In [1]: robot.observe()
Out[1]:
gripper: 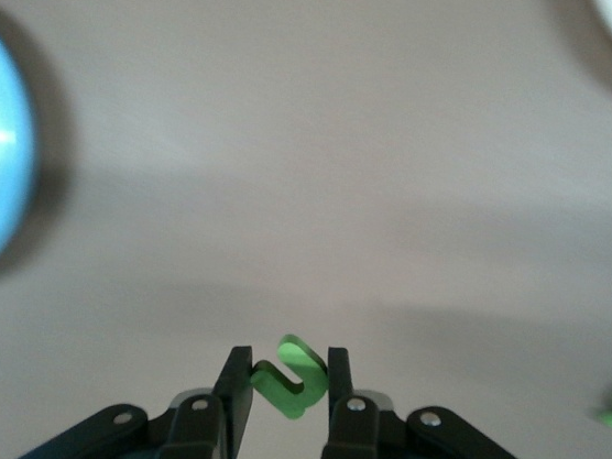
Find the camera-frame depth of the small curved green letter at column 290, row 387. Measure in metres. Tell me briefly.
About 0.153 metres from the camera.
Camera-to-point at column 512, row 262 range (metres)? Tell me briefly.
0.250 metres from the camera.
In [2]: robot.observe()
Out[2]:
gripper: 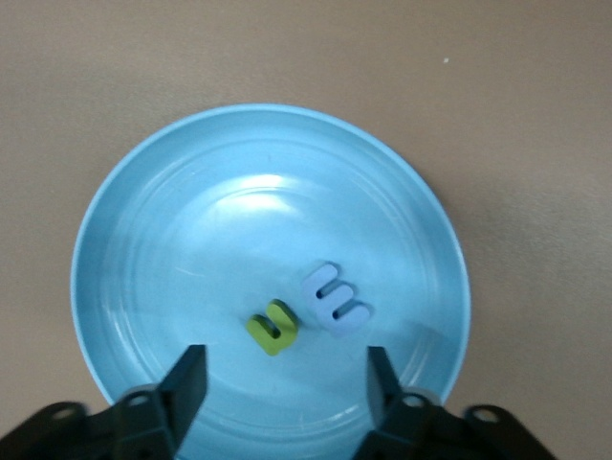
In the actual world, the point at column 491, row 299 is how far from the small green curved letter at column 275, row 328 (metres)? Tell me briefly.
The distance is about 0.118 metres.
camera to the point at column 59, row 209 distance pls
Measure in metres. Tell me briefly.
I'd say 0.210 metres.
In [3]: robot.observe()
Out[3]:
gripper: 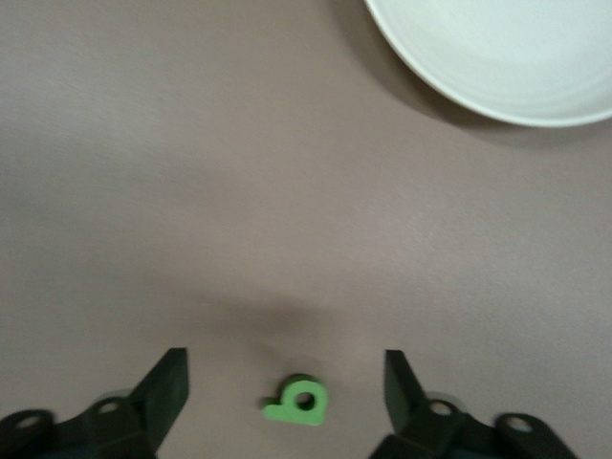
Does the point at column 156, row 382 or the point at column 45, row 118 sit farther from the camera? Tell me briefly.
The more distant is the point at column 45, row 118.
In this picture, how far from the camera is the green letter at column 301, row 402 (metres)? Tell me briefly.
Maybe 0.202 metres.
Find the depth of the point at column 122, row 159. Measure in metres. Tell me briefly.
I'd estimate 0.189 metres.
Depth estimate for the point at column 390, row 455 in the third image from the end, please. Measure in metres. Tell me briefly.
Approximately 0.106 metres.
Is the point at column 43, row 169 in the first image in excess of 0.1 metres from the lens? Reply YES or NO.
YES
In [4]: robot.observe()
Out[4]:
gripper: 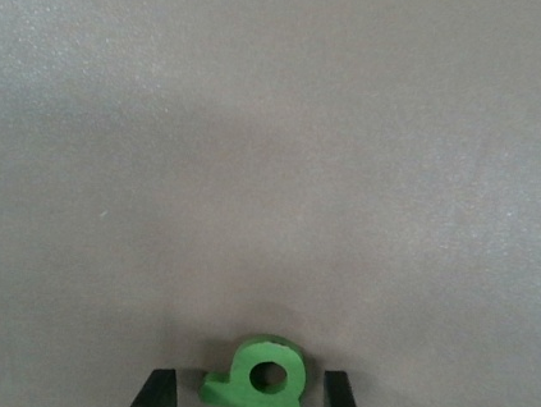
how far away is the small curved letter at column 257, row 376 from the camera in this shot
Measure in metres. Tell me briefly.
It's roughly 0.158 metres from the lens.
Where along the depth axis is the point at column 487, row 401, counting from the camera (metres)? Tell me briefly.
I'd say 0.157 metres.
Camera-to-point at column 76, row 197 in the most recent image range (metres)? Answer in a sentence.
The point at column 76, row 197 in the most recent image sits about 0.158 metres away.
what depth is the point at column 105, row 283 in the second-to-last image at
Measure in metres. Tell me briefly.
0.192 metres, roughly.
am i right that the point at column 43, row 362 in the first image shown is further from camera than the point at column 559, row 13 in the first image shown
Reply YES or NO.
YES
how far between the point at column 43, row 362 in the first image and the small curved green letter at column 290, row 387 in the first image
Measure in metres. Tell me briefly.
My estimate is 0.225 metres.
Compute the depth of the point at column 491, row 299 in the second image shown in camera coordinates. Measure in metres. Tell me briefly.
It's roughly 0.197 metres from the lens.
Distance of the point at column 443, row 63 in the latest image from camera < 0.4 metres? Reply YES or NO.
YES
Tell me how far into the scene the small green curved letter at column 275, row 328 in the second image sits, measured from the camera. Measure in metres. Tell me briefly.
About 0.202 metres from the camera.
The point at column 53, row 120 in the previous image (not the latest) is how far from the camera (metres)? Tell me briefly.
It's 0.185 metres away.
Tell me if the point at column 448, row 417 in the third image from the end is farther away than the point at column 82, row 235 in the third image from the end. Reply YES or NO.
NO
